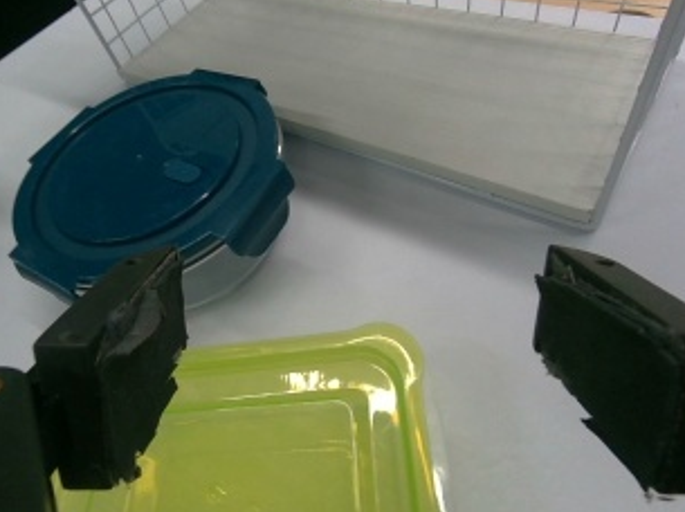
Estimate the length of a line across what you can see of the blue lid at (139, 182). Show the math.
Actual size ≈ 14.3 cm
Edge pixels: (13, 211), (276, 152)
Size in pixels = √((276 - 13)² + (211 - 152)²) = 270 px
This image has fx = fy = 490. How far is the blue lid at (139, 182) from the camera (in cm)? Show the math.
Distance = focal length · actual size / size in pixels = 490 · 14.3 / 270 = 26.0 cm
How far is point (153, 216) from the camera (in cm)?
22.8
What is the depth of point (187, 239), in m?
0.217
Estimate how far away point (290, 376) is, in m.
0.192
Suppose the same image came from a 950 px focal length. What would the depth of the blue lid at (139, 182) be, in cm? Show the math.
Distance = focal length · actual size / size in pixels = 950 · 14.3 / 270 = 50.3 cm
